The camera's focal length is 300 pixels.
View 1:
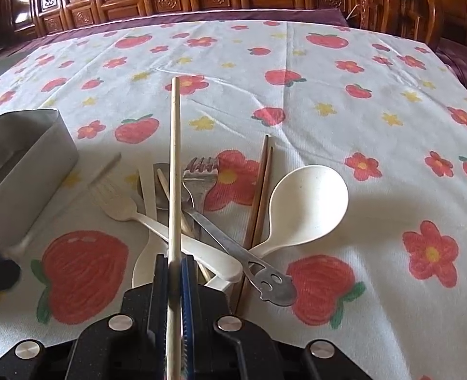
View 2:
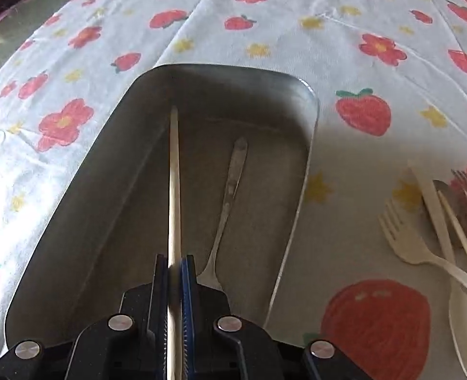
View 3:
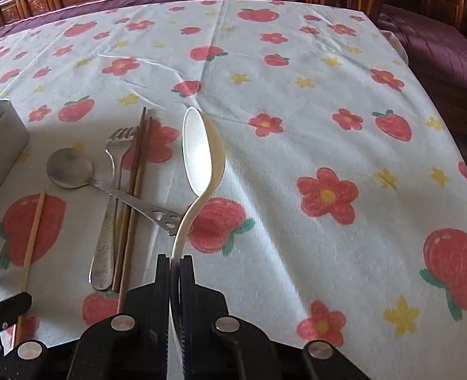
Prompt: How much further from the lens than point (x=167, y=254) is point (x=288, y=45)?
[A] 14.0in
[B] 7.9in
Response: [B] 7.9in

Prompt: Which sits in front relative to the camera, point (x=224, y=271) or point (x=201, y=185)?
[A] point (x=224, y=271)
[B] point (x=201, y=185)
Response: [B] point (x=201, y=185)

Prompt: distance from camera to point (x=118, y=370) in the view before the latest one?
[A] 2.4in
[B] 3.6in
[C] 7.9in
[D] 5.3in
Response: [A] 2.4in

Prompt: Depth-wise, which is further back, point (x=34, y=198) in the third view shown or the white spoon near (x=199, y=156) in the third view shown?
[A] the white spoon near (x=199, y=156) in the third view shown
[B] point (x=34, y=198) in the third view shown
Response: [B] point (x=34, y=198) in the third view shown

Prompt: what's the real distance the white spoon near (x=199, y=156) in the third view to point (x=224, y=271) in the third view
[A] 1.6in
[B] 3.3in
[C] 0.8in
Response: [B] 3.3in

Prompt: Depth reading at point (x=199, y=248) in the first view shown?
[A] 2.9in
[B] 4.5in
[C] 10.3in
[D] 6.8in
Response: [D] 6.8in

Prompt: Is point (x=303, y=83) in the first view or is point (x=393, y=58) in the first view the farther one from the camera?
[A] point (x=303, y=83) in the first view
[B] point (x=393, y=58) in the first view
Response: [B] point (x=393, y=58) in the first view

